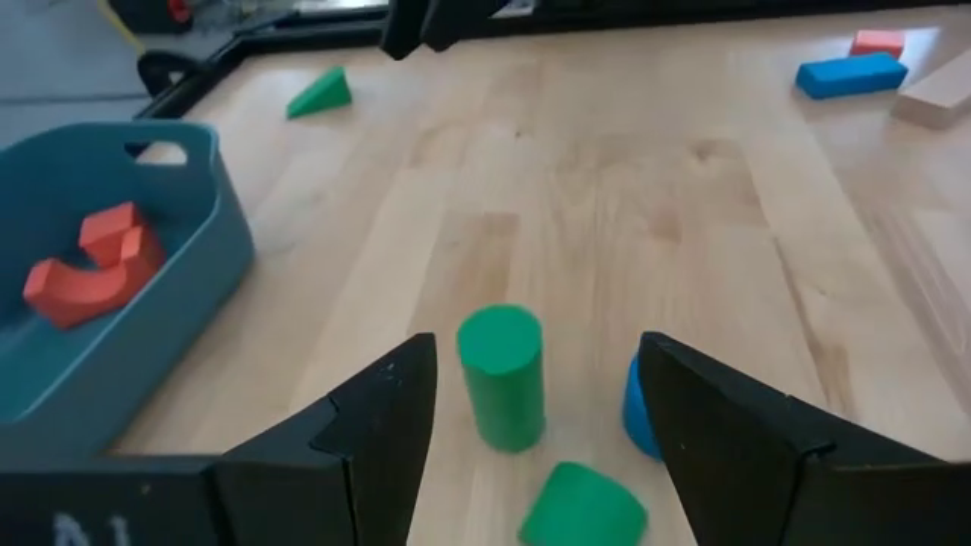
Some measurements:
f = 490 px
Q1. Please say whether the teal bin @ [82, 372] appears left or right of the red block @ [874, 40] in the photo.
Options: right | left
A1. left

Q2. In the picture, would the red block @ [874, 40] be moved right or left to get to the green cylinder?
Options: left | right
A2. left

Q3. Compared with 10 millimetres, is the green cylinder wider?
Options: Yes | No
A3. Yes

